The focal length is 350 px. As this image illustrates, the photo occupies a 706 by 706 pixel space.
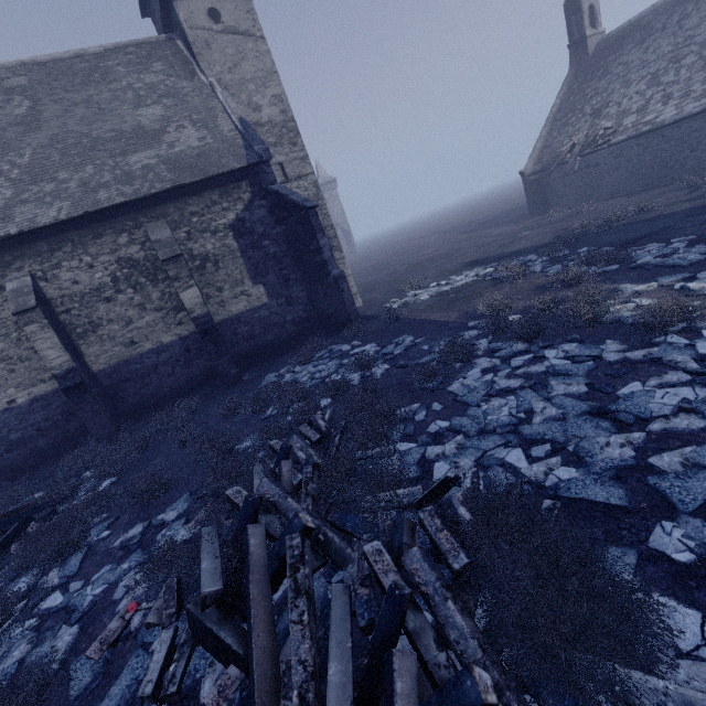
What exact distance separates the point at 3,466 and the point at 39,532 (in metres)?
7.31

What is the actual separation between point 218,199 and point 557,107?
24.7m

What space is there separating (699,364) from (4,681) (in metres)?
9.24

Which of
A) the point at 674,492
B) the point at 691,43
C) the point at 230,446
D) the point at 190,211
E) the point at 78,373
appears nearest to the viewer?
the point at 674,492

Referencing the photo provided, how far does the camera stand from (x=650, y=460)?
3.71 metres

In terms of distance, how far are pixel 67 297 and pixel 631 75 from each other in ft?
97.6

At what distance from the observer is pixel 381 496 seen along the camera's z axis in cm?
452

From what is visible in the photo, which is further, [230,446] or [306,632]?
[230,446]

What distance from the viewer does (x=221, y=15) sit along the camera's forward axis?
13930mm

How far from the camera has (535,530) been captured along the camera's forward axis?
10.7ft

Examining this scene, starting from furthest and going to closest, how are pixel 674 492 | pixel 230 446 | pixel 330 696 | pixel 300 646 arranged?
1. pixel 230 446
2. pixel 674 492
3. pixel 300 646
4. pixel 330 696

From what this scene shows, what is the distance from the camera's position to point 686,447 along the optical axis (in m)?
3.80

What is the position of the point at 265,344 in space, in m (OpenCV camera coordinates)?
(-3.53, -0.33, 14.20)

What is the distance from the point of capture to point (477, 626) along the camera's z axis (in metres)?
2.71

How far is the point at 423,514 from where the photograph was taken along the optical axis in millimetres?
3756

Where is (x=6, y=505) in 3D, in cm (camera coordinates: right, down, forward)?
(-922, 406, 938)

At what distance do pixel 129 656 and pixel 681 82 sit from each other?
2815 centimetres

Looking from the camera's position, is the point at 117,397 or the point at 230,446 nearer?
the point at 230,446

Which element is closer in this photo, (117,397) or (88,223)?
(88,223)

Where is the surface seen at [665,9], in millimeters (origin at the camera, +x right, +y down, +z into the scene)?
(17331, -19043, 19562)

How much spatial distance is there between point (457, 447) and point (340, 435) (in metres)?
1.91

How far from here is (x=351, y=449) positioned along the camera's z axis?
5.29 meters

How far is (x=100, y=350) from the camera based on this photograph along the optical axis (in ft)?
39.7
